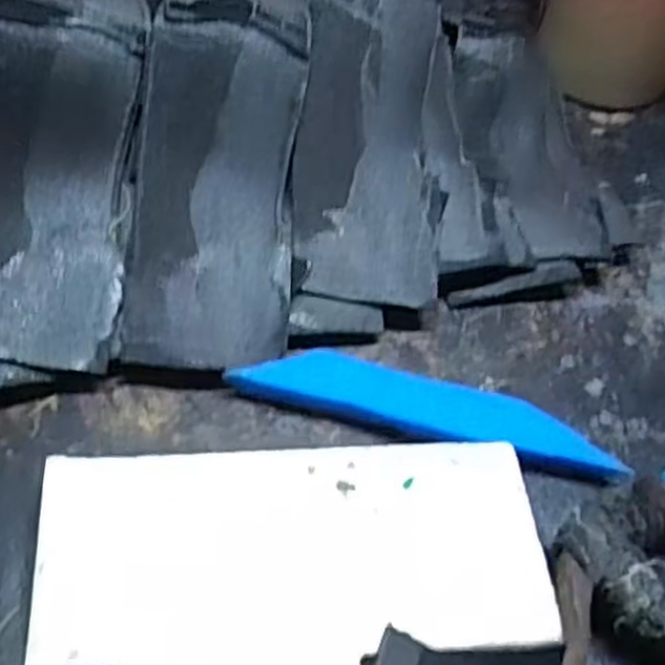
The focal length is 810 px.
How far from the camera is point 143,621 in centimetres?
33.4

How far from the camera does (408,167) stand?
1.505 ft

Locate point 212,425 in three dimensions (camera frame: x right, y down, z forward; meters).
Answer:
(-0.061, 0.048, 0.411)

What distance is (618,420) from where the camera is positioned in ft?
1.443

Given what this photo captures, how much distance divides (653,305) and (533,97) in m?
0.162

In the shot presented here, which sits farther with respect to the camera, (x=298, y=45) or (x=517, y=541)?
(x=298, y=45)

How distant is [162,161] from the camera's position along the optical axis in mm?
411

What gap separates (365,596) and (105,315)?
0.187 meters

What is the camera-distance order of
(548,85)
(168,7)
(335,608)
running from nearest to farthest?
(335,608) → (168,7) → (548,85)

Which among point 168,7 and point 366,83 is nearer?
point 168,7

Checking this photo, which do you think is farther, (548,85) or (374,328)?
(548,85)

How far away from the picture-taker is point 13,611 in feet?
1.129

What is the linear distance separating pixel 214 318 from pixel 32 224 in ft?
0.350

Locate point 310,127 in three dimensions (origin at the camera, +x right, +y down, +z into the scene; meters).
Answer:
(-0.012, -0.113, 0.442)

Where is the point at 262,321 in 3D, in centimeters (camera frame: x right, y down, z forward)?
(-3.7, -0.6, 42.0)

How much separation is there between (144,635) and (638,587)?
0.207 meters

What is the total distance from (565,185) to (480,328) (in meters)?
0.126

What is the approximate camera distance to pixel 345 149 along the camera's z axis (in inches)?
17.64

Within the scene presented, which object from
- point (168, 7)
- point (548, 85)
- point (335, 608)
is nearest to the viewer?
point (335, 608)

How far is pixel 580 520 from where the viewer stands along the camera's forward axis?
0.360 metres

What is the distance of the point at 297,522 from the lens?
0.364m

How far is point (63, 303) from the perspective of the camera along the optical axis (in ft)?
1.330

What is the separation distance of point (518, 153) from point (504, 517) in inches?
10.16
